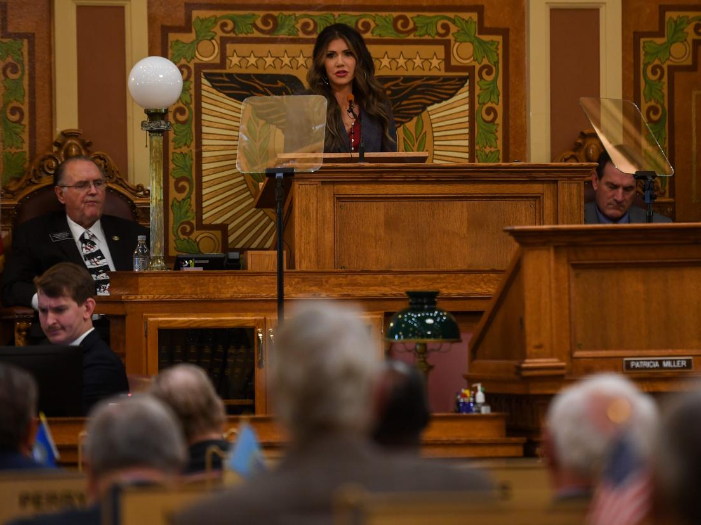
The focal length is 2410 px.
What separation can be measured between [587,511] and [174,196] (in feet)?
38.1

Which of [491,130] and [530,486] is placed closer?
[530,486]

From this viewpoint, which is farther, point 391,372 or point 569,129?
point 569,129

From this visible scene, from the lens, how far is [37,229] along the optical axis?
1333 cm

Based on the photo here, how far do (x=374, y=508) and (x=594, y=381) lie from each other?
3.86 ft

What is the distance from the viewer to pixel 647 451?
3.52 metres

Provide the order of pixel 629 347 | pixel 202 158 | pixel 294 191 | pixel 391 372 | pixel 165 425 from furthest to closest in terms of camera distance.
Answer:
pixel 202 158 → pixel 294 191 → pixel 629 347 → pixel 391 372 → pixel 165 425

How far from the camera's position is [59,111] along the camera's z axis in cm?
1520

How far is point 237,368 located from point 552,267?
2.15 meters

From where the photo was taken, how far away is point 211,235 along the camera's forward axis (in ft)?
51.0

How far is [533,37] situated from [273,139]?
6412 millimetres

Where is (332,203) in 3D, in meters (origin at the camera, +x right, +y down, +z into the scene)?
(-0.08, -0.27, 11.16)

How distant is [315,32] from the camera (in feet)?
51.6

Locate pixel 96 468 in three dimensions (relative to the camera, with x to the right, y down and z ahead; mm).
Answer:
(-479, 389, 4541)

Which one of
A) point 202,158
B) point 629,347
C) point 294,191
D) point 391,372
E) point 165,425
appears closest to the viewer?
point 165,425

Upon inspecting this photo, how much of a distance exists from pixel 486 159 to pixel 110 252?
3413mm

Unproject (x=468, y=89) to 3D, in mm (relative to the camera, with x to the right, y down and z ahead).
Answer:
(779, -1148, 15948)

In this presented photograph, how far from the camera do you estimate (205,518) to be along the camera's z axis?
12.1 ft

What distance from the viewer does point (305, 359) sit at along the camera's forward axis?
12.4 ft

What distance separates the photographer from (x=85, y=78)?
15299 millimetres

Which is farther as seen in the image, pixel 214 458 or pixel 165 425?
pixel 214 458

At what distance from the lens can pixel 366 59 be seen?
13.2 m

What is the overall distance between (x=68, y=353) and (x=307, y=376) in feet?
15.0
